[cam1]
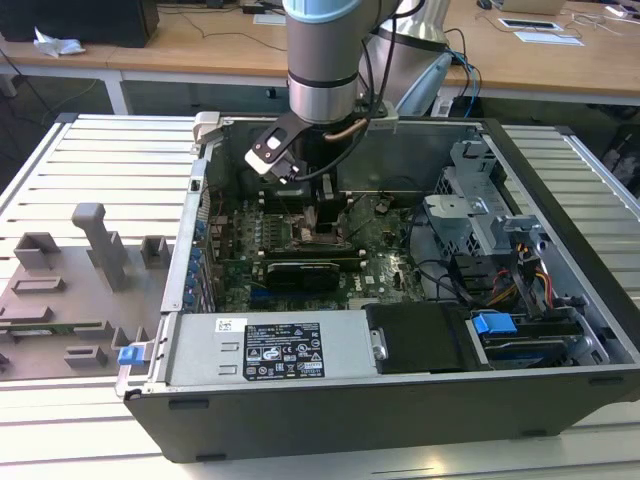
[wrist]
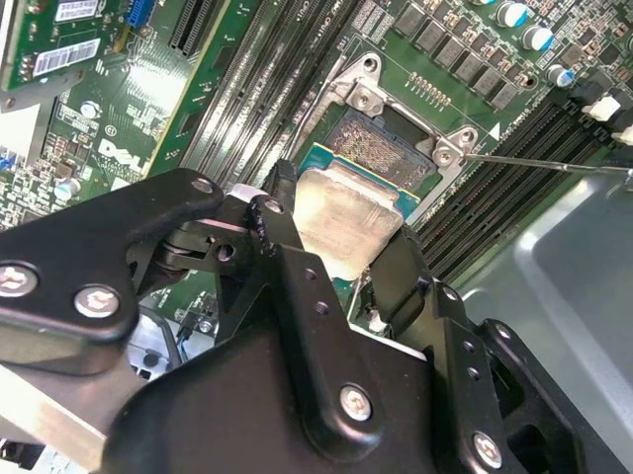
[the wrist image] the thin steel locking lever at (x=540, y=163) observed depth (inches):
5.5
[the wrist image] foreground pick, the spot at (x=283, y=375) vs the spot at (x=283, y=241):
spot at (x=283, y=375)
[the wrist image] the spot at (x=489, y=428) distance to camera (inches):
2.8
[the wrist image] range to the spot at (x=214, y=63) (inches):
5.6
